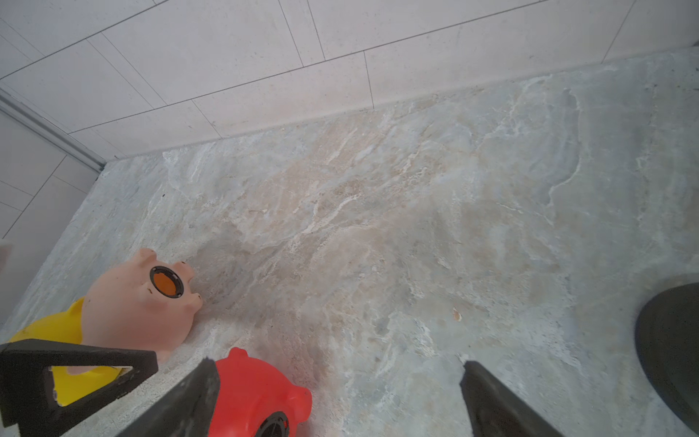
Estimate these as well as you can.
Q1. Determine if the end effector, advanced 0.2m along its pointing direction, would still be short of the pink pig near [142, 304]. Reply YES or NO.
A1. NO

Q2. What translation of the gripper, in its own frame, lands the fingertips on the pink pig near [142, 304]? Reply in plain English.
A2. Measured from the fingertips in the tool frame, the pink pig near [142, 304] lies 209mm left, 91mm down and 136mm forward.

